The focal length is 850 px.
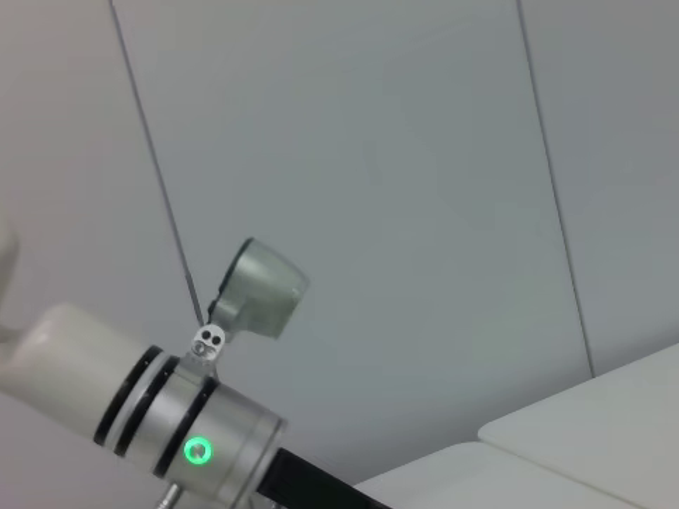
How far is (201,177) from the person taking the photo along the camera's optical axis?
78.1 cm

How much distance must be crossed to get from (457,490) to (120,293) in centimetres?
33.9

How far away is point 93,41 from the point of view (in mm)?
746

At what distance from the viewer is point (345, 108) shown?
81.5 cm

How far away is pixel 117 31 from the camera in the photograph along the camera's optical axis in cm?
75.2

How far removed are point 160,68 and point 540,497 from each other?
48.3 cm

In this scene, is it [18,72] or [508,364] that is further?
[508,364]

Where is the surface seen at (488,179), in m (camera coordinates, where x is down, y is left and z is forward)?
(-0.077, -0.153, 0.867)

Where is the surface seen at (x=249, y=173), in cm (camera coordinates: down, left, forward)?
(-7.5, 8.3, 79.3)

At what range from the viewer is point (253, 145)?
2.599ft

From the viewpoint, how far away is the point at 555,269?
2.953ft

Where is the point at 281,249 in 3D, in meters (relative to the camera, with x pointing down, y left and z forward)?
(-0.005, 0.054, 0.807)

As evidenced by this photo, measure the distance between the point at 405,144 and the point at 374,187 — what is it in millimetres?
54

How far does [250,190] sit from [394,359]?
22.1 cm

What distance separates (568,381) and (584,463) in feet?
0.74

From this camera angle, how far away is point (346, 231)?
0.82 metres

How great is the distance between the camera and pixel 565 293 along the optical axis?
2.974 ft

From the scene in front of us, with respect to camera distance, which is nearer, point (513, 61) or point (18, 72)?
point (18, 72)

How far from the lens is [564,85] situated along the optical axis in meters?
0.89

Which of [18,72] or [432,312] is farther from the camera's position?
[432,312]

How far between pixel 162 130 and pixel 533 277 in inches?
15.97
